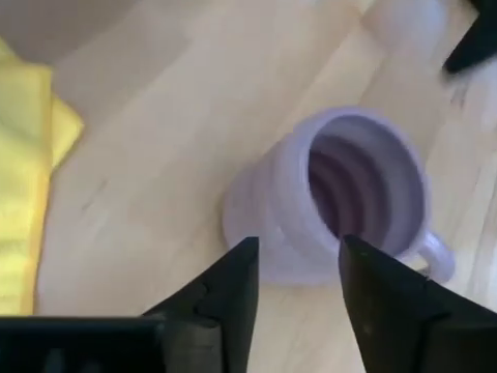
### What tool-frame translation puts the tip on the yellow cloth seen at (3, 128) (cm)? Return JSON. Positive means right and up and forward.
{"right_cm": -15.0, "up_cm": 2.5, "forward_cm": 8.2}

